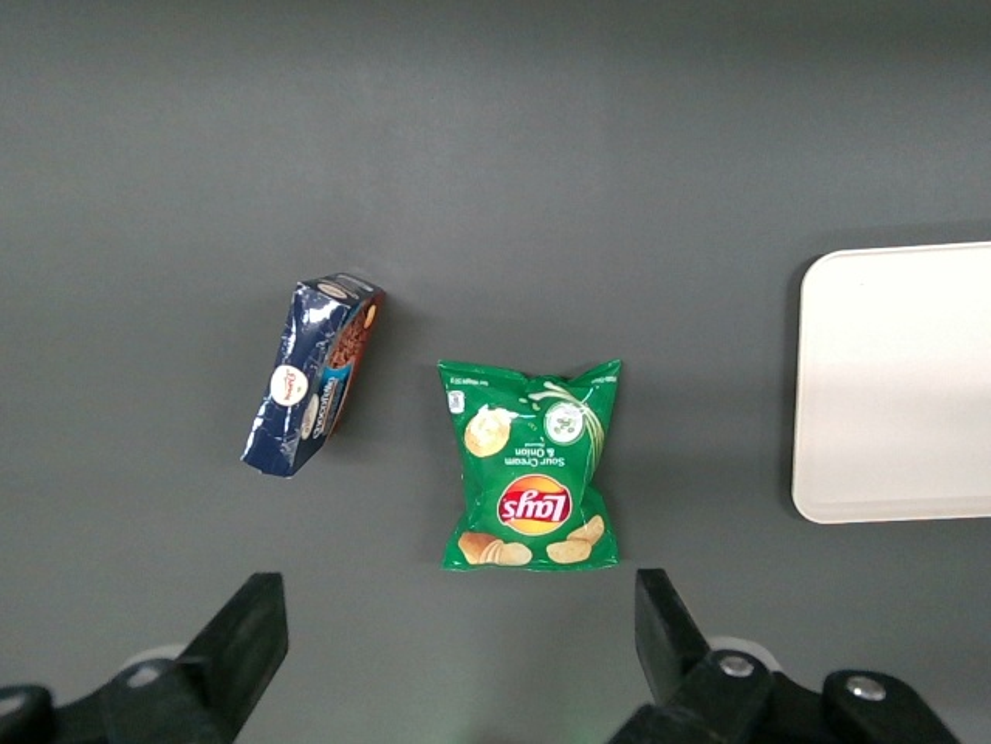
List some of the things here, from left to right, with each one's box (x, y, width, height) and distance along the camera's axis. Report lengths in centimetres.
- dark blue snack box: [242, 273, 142, 204]; 44.3 cm
- green chip bag: [438, 360, 183, 210]; 51.0 cm
- white tray: [793, 243, 198, 279]; 55.5 cm

